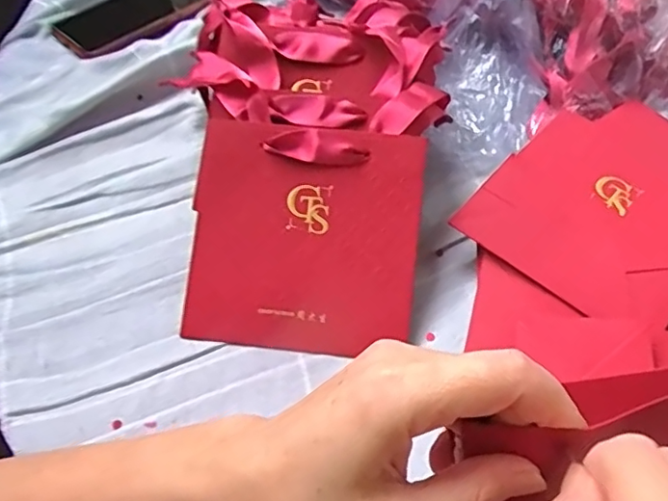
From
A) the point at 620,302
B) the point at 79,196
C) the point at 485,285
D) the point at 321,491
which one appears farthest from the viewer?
the point at 79,196

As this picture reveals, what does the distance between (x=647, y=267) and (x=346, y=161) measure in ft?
0.630

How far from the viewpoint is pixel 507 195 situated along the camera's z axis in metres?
0.378

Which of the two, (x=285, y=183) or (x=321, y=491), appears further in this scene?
(x=285, y=183)

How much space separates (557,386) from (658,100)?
1.224ft

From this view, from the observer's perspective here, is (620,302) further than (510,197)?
No

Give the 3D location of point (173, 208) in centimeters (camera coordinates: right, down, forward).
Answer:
(-11.7, -3.1, 42.8)

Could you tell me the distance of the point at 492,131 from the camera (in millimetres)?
436

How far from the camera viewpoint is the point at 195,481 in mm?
211

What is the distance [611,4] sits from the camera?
1.425ft

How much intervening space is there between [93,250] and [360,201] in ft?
0.625

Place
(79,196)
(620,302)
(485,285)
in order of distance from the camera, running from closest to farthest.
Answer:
1. (620,302)
2. (485,285)
3. (79,196)

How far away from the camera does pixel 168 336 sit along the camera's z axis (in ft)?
1.182

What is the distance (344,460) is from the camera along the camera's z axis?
0.181 metres

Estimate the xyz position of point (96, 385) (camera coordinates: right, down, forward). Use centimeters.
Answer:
(-13.8, 7.9, 34.2)

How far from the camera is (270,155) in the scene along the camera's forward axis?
1.212 feet

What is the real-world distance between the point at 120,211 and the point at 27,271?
0.073 meters

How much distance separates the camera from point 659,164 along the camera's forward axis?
0.398 m

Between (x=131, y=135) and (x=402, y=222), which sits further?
(x=131, y=135)

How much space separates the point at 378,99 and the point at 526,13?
152 millimetres

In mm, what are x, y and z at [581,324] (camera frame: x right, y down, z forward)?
(138, 41, 316)

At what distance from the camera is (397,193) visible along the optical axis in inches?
13.98
